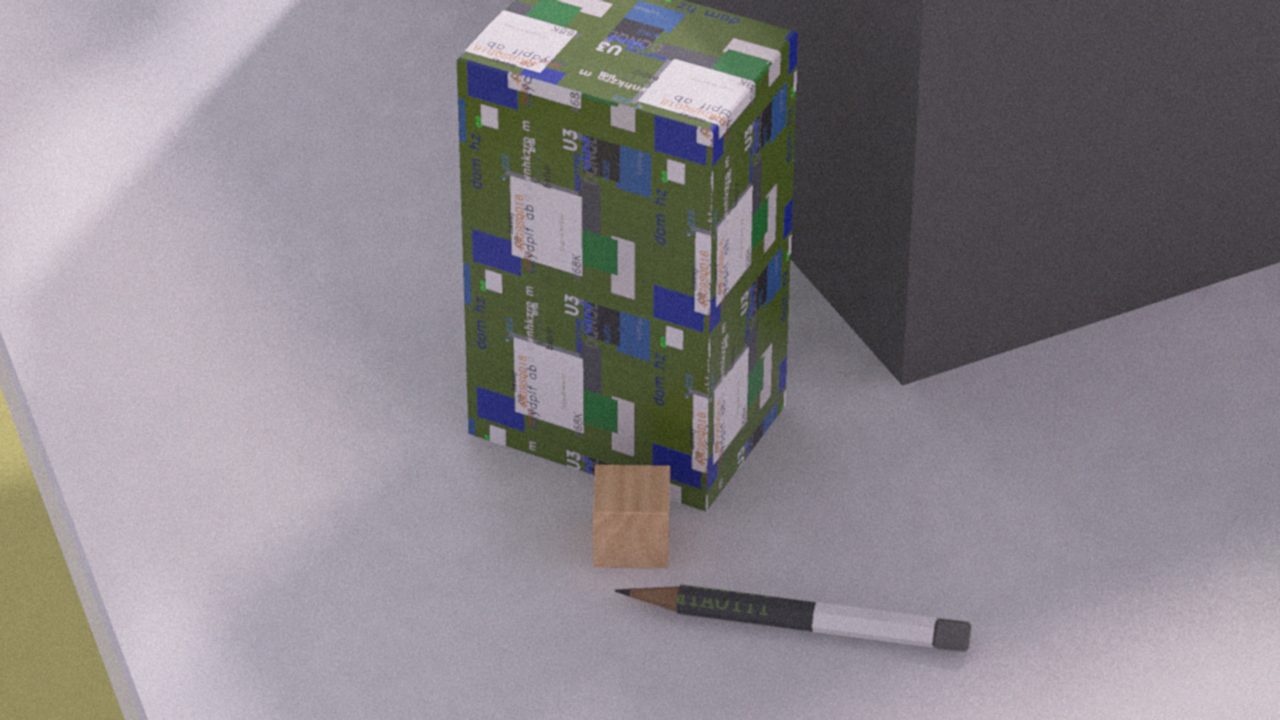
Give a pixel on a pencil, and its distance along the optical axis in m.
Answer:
(808, 616), 1.310 m

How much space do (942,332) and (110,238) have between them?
313mm

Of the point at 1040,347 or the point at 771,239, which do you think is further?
the point at 1040,347

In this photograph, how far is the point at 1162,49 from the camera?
1.379 meters

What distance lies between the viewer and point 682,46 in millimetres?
1299

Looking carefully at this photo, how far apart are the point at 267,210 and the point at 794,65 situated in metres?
0.267

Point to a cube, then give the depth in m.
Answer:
(631, 516), 1.325 m

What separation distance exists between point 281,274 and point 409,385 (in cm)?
8.1

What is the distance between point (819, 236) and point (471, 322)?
151mm

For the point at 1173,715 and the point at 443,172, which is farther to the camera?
the point at 443,172

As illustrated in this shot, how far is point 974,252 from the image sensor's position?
1.394 m

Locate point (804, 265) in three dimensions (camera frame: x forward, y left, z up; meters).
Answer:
(1.463, -0.060, 0.035)

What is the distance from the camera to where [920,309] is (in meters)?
1.397

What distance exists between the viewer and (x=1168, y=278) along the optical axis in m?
1.449

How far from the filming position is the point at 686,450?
1.349 metres

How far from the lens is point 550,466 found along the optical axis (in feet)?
4.530

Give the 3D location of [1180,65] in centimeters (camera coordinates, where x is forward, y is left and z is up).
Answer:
(138.8, -18.7, 10.2)

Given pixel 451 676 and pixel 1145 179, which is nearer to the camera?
pixel 451 676

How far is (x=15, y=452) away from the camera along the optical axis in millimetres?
2703
